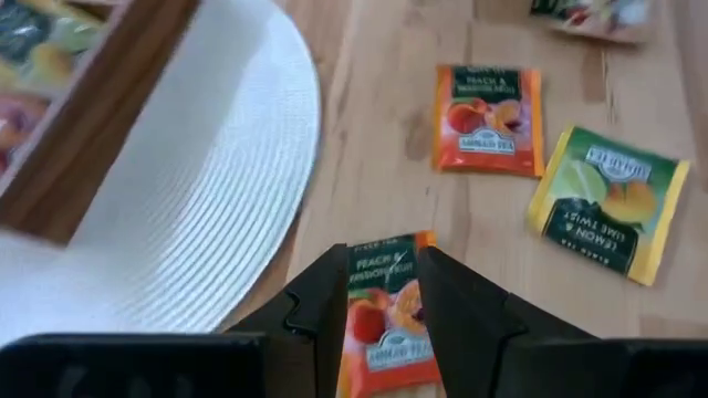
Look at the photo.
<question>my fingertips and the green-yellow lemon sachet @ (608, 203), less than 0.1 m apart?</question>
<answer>no</answer>
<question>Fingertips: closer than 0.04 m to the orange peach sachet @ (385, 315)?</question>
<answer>no</answer>
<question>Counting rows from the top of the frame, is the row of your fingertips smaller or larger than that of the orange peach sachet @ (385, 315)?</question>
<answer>smaller</answer>
